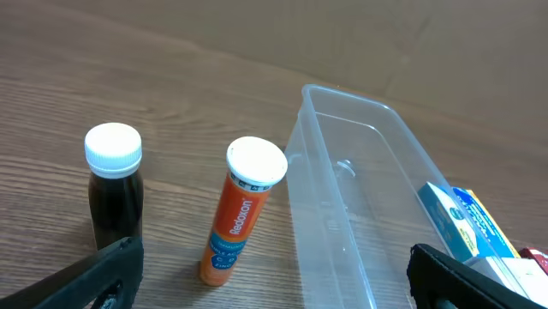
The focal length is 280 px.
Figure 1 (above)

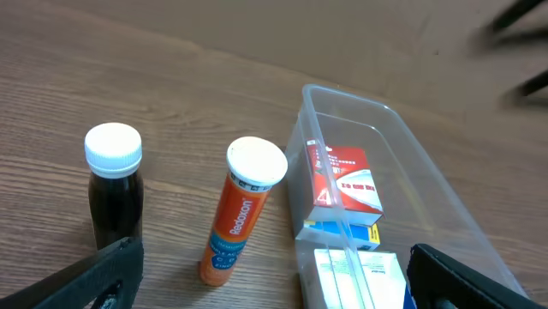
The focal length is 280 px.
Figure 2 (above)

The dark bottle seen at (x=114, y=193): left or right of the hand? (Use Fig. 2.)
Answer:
left
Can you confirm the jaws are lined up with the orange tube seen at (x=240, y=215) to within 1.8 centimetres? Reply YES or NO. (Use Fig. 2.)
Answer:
NO
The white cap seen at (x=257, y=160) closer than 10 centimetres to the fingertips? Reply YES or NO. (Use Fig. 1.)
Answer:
YES
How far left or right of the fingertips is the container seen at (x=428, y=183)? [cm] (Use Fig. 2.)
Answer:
15.5 centimetres to the right
